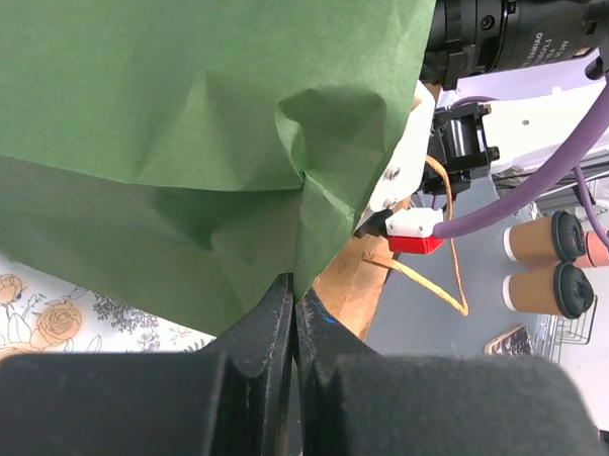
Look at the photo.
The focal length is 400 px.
1. Can you tell how far the point at (443, 234) is from the camera? Measure in cm.
Approximately 16.4 cm.
2. Can you tell how far the point at (511, 274) is from the camera? Measure in cm.
Approximately 70.8 cm.
3. Can you tell how far the point at (396, 168) is from the camera? Measure in cm.
Approximately 14.2 cm.
4. Can you tell how far the point at (337, 58) is from the camera? Measure in cm.
Approximately 10.9 cm.
